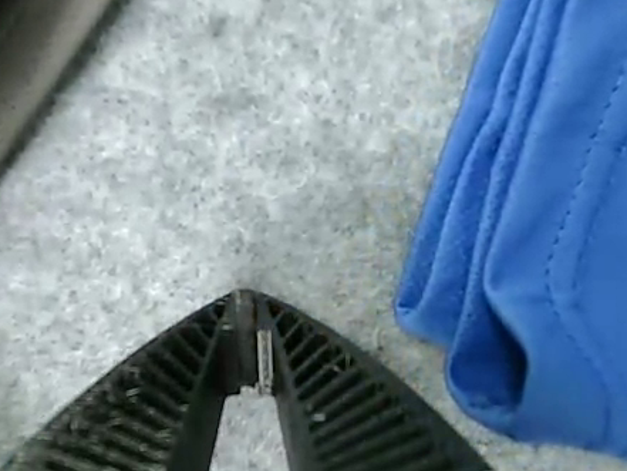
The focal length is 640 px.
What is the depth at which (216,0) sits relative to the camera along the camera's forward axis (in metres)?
0.11

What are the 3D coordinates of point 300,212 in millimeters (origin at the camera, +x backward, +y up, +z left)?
(-120, 4, 2)

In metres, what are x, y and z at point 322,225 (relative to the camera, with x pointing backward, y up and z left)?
(-0.121, 0.002, -0.002)

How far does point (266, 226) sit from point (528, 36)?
56mm

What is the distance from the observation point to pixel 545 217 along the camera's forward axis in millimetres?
117

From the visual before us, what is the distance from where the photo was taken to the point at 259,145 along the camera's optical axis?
0.382ft

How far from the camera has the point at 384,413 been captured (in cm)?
9.3

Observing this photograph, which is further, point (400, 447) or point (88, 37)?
point (88, 37)

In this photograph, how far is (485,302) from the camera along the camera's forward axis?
11.8 centimetres

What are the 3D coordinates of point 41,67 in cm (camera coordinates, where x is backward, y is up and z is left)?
(-10.9, 2.9, 4.7)

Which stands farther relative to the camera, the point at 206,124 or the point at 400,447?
the point at 206,124

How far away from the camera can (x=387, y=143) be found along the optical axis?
0.12 meters

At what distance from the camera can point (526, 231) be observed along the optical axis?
0.384 ft

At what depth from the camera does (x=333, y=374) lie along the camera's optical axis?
102 millimetres

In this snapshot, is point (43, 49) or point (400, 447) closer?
point (400, 447)

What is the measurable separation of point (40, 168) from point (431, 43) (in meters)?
0.07

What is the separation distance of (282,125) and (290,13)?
0.064ft

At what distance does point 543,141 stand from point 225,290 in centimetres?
6.3

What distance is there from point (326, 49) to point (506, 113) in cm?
3.3

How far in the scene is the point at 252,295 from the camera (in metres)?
0.12

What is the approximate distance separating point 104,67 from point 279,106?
0.104 ft
